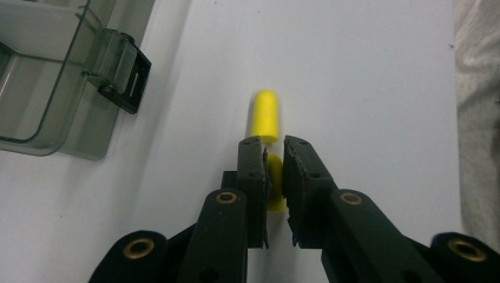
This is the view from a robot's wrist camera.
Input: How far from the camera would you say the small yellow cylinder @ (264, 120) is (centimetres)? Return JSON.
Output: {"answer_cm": 11.5}
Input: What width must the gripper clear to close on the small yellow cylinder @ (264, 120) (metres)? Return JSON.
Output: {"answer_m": 0.011}
